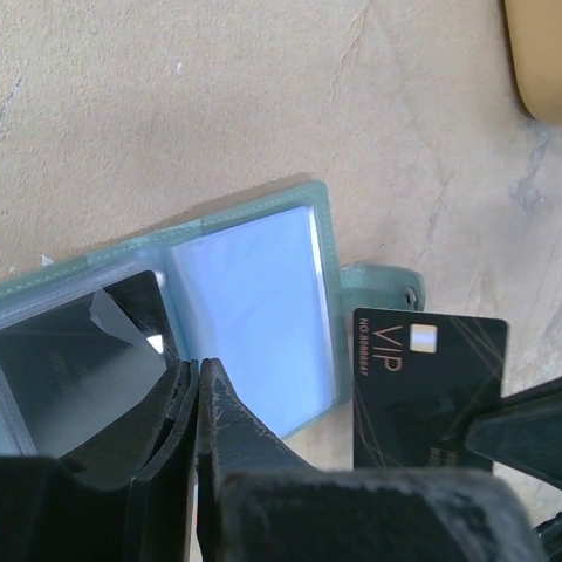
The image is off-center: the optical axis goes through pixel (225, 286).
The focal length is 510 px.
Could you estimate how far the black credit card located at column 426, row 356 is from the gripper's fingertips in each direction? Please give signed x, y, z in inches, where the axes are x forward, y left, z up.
(1.5, -3.2, -0.1)

